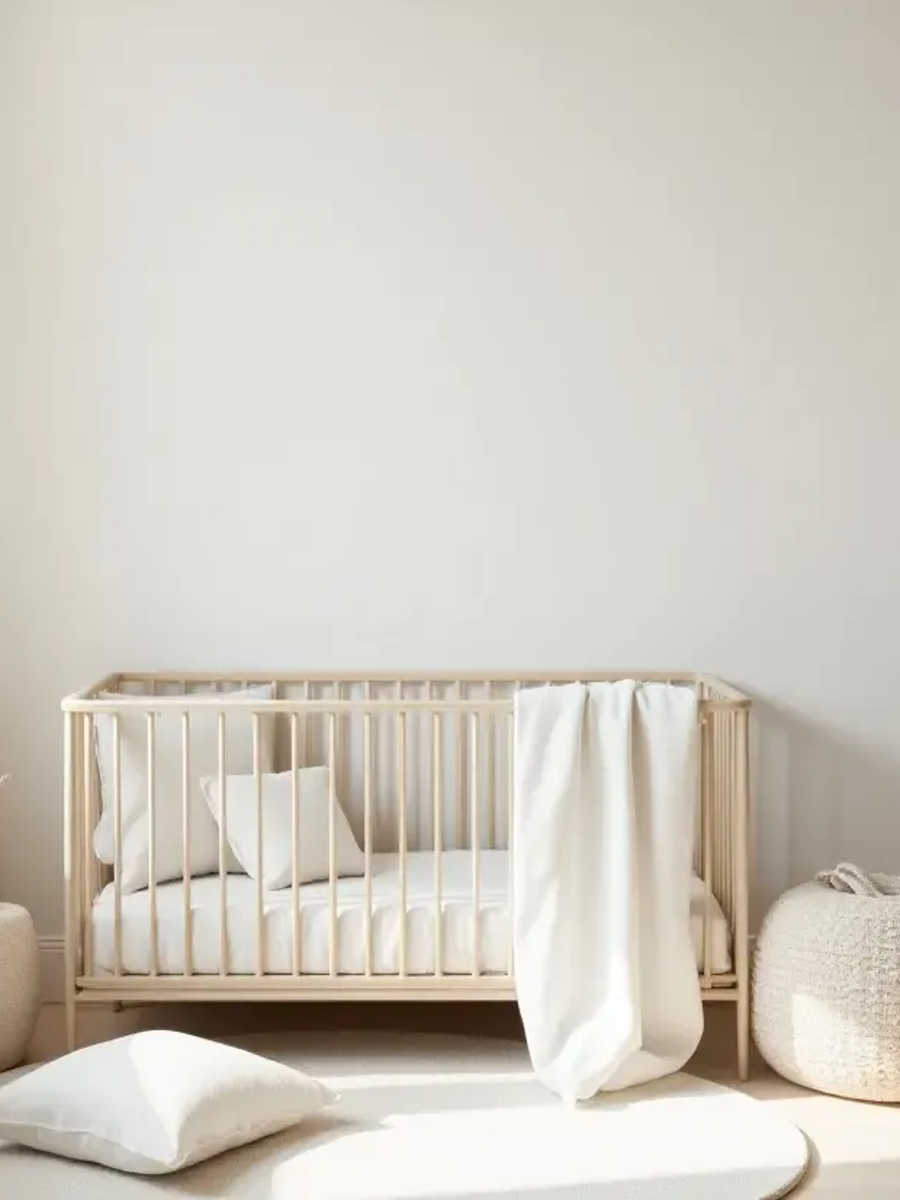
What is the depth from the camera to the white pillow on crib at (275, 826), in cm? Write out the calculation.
Opposite edges: (203, 779), (362, 875)
Real size parallel to the image plane ≈ 35.0 cm
Apparent size = √((362 − 203)² + (875 − 779)²) = 186 px
Focal length ≈ 1620 px
Distance = focal length × real size / apparent size = 1620 × 35.0 / 186 = 304.8 cm
